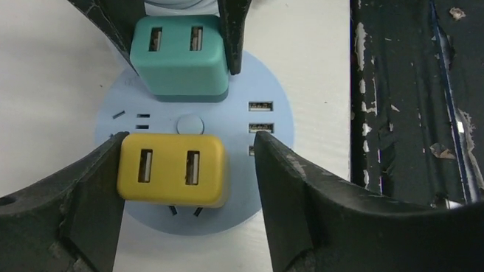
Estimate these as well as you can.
Input: Which side of the round blue socket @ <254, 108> is the yellow plug @ <173, 166> on, right or left?
Output: left
Input: Pick the item nearer the photo's left edge: the yellow plug @ <173, 166> or the round blue socket?
Output: the yellow plug
Input: In a depth map coloured red for near and blue for far, would the round blue socket be redder than the yellow plug @ <173, 166>?
Output: no
